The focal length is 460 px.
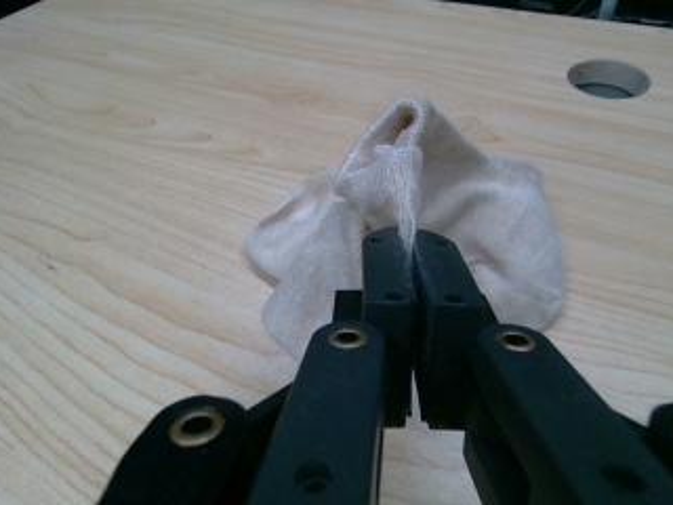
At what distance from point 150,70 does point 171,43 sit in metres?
0.046

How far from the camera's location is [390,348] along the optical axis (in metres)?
0.079

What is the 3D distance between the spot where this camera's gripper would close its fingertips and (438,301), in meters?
0.036

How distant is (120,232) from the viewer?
0.244 m

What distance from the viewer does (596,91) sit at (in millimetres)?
294

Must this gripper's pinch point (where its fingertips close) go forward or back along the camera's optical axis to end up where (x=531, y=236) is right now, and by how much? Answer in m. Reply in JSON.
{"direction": "forward", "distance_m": 0.067}

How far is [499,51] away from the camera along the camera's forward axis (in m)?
0.321

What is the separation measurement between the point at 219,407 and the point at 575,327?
15.6cm

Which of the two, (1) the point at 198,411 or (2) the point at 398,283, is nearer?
(1) the point at 198,411

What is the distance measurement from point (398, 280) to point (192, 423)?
43 millimetres

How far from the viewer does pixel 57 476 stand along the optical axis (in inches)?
6.46

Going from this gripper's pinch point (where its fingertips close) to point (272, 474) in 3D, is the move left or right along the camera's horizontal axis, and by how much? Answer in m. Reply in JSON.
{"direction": "left", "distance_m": 0.023}

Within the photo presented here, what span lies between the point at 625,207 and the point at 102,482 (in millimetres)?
247

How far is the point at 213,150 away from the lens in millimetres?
282

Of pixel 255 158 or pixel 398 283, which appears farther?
pixel 255 158

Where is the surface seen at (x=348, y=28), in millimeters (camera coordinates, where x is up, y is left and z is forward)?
(184, -10, 374)

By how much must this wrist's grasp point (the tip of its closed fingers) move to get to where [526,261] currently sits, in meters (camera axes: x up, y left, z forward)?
(0.003, -0.059, 0.065)

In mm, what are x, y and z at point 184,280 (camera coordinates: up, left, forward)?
(-13, 70, 215)

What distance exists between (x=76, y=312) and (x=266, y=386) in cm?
10.0

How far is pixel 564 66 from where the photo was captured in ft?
0.982

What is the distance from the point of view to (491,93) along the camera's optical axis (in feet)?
0.945

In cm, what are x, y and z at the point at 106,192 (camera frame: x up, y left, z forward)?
(3.4, 13.0, 26.8)

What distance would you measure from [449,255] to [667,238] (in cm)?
16.3

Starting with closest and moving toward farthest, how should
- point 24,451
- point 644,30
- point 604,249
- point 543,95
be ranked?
point 24,451
point 604,249
point 543,95
point 644,30

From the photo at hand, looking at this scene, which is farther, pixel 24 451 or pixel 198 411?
pixel 24 451

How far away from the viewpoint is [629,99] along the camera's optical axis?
0.267m

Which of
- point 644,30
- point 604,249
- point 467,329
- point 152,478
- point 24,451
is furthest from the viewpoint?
point 644,30
